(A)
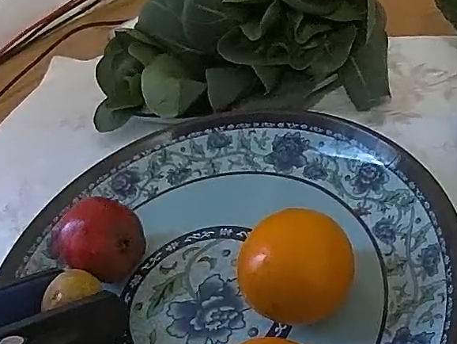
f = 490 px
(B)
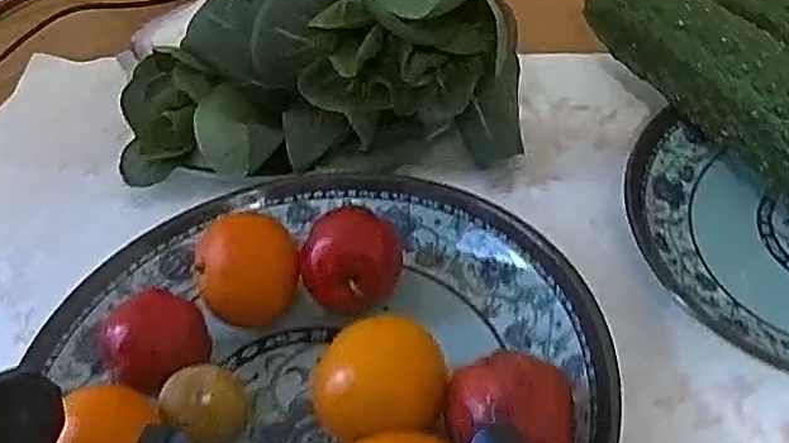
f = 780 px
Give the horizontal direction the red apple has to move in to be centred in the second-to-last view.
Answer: right
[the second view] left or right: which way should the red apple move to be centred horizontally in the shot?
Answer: left
